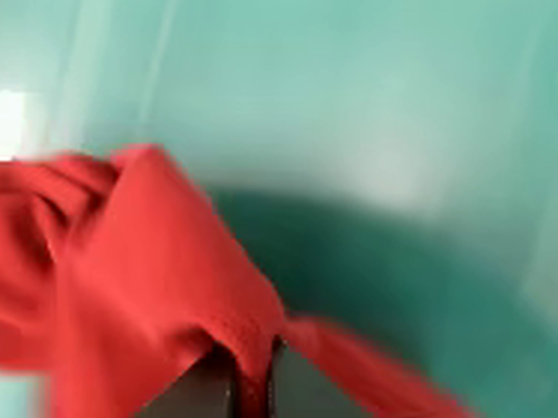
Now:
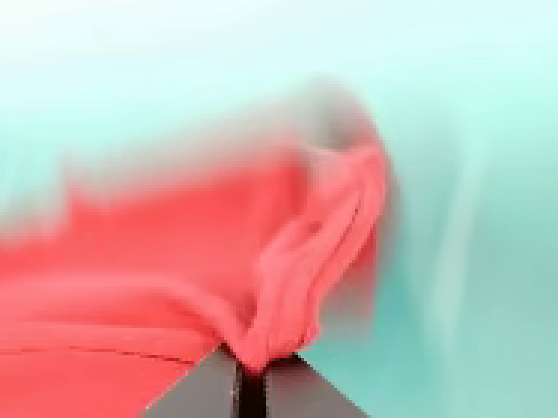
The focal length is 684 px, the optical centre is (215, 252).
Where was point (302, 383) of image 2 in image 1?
on the gripper
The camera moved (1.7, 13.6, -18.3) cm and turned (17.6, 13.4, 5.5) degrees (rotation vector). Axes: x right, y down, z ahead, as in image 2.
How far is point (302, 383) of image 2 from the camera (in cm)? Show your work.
Same point in image 1: it moves with the camera, so can't triangulate
Estimated depth ≈ 13.6 cm
